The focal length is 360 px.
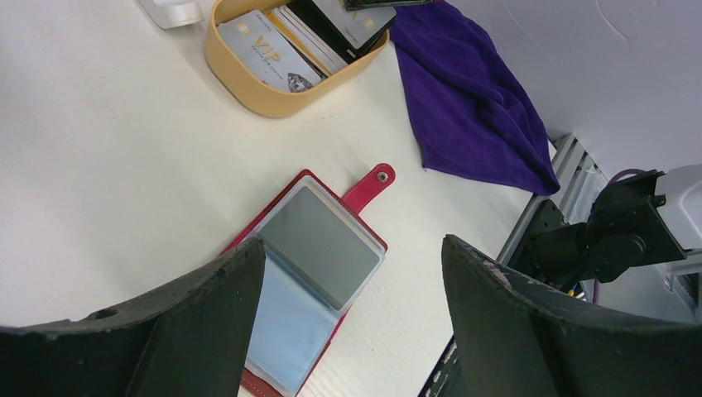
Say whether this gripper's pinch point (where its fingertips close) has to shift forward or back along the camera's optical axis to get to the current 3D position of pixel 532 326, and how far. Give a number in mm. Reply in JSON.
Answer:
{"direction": "back", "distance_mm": 77}

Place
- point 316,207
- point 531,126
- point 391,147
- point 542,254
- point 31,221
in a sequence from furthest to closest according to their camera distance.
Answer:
point 531,126 → point 542,254 → point 391,147 → point 316,207 → point 31,221

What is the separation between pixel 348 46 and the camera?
35.3cm

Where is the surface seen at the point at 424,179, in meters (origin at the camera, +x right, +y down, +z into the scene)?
(0.073, -0.022, 0.389)

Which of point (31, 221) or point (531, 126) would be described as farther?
point (531, 126)

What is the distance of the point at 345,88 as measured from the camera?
377mm

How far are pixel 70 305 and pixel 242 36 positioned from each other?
0.740 ft

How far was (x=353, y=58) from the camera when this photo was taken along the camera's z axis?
0.358 metres

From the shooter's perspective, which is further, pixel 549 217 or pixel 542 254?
pixel 549 217

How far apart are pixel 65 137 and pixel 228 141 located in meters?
0.104

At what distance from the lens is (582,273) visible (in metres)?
0.378

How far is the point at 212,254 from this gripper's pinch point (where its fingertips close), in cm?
14.3

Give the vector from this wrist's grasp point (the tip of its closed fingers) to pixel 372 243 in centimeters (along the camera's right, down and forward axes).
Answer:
(1.5, 1.7, 14.6)

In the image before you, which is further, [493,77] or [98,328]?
[493,77]

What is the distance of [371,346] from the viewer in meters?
0.287

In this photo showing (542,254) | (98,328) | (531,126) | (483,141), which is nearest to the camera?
(98,328)

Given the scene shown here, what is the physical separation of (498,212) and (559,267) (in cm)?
8.9

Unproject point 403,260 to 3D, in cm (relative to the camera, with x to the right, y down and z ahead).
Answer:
(4.4, 5.7, 33.6)

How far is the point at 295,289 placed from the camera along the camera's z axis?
0.260 meters

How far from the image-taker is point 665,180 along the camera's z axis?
1.072 feet

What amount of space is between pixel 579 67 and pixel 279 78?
51.3 centimetres

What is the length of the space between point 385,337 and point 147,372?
254 millimetres

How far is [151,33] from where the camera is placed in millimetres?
285

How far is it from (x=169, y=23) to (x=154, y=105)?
0.069 metres

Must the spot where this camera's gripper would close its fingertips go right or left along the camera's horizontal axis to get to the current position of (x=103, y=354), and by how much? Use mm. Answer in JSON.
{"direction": "left", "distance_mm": 36}

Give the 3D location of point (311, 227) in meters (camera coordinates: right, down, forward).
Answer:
(-0.034, 0.021, 0.275)

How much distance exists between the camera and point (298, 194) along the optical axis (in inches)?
10.89
